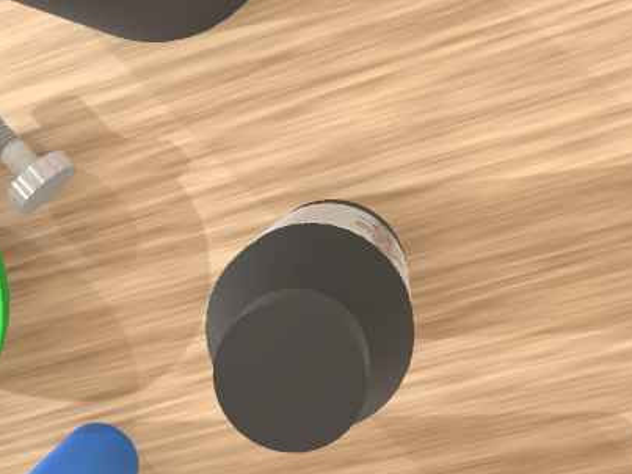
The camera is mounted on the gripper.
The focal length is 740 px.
Say how far pixel [57, 148] is from the bolt at [22, 162].
-> 0.018 meters.
Estimate the camera's range to the bottle at [311, 327].
Options: 0.076 meters | 0.041 meters | 0.140 meters | 0.260 meters
-> 0.140 meters
Can you measure pixel [259, 371] to the bottle at [311, 327]?
-> 0.014 meters.
How far does the camera sit from the bolt at [22, 162]?
Options: 0.142 meters | 0.085 meters | 0.238 meters | 0.398 meters
-> 0.238 meters
Need depth of pixel [259, 371] from the camera.
Options: 0.143 meters | 0.083 meters
-> 0.143 meters
Let me know whether pixel [57, 148] is farther from the camera than 0.4 meters.
Options: No | Yes
-> No
Depth to pixel [348, 410], please.
Options: 0.142 meters | 0.255 meters
-> 0.142 meters
